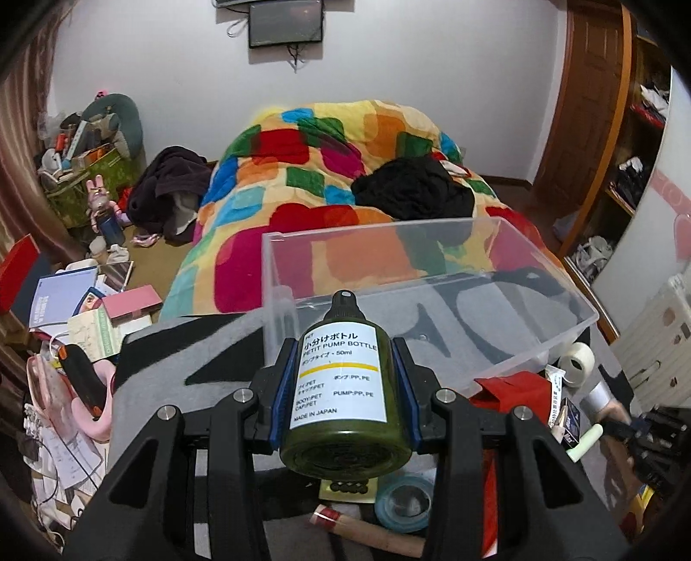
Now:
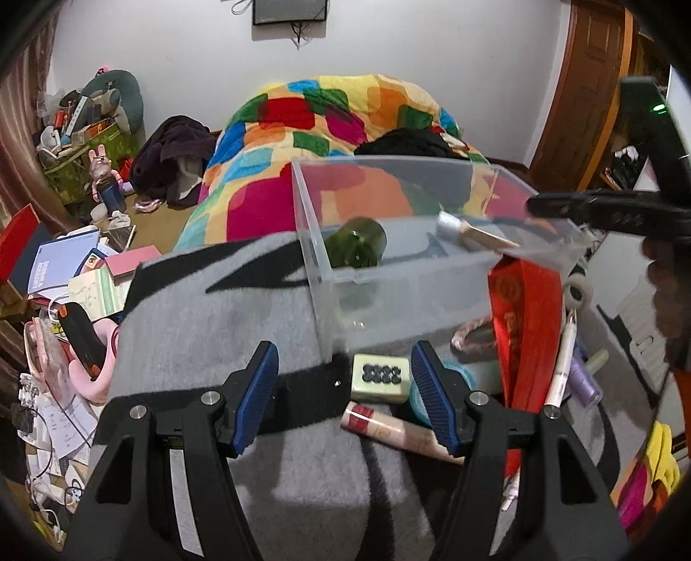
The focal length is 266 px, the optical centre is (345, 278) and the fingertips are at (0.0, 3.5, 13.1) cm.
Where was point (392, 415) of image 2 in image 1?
[358, 518]
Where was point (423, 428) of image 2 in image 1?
[387, 530]
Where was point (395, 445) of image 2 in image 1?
[361, 542]
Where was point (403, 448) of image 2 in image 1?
[368, 545]
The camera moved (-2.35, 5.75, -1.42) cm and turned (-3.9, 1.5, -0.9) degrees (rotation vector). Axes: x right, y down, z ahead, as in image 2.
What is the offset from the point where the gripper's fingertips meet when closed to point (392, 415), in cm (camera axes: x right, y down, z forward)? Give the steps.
In image 1: (358, 518)
Lens distortion: too large to triangulate
Depth ≈ 14.1 cm
Right of the camera ≈ 2.7 cm
Down from the camera ≈ 8.1 cm
From the fingertips = (right, down, depth) - fingertips = (2.7, 8.1, 14.1) - (0.0, 3.5, 13.1) = (2.7, 4.6, 1.0) cm
Is that point where the fingertips would close? no
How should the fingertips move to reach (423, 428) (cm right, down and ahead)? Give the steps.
In image 1: (387, 530)
Lens distortion: too large to triangulate
Depth ≈ 12.5 cm
Right of the camera ≈ 4.3 cm
Down from the camera ≈ 8.2 cm
From the fingertips = (right, down, depth) - fingertips = (4.3, 8.2, 12.5) - (0.0, 3.5, 13.1) = (4.3, 4.7, -0.6) cm
Is that point where the fingertips would close? no
